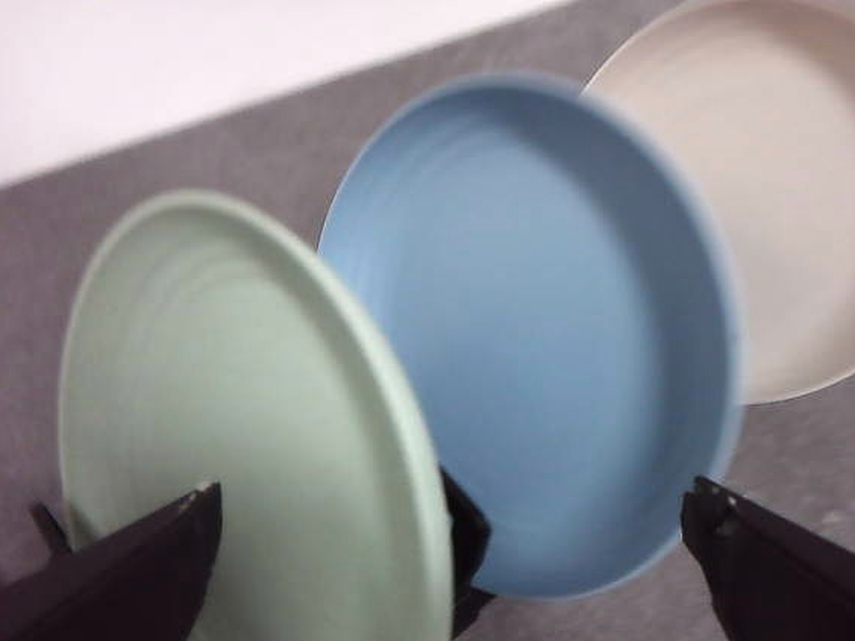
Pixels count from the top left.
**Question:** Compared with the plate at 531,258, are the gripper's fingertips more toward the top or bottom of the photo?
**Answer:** bottom

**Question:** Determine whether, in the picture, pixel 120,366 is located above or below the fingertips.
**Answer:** above

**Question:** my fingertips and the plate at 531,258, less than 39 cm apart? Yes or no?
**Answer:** yes

